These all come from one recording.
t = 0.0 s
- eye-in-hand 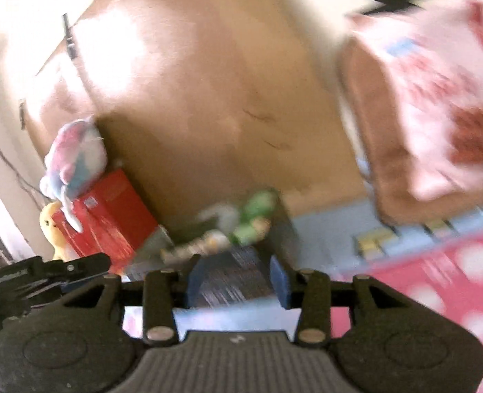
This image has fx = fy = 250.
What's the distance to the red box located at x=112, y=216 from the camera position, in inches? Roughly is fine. 17
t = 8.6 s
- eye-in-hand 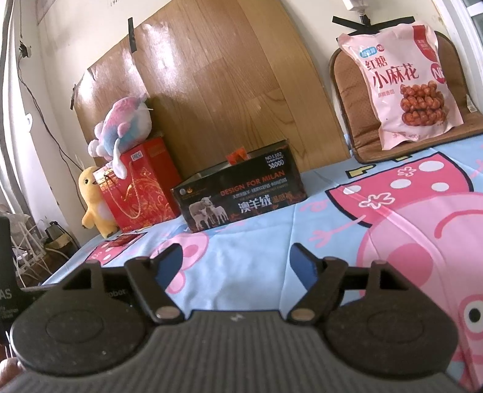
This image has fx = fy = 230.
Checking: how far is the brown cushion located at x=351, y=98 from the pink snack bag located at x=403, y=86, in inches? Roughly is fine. 5
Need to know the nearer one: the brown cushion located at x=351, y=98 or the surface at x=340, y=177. surface at x=340, y=177
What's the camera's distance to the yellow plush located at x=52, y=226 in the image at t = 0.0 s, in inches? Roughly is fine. 20
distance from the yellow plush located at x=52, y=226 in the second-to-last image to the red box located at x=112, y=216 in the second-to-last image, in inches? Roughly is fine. 10
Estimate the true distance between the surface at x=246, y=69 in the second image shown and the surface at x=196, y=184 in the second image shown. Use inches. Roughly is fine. 11
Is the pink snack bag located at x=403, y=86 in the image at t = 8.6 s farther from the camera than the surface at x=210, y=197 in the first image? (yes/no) No.
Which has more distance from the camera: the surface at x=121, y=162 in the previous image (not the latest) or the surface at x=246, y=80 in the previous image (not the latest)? surface at x=121, y=162 in the previous image (not the latest)
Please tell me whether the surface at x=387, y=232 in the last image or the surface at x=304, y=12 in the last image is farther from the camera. surface at x=304, y=12 in the last image
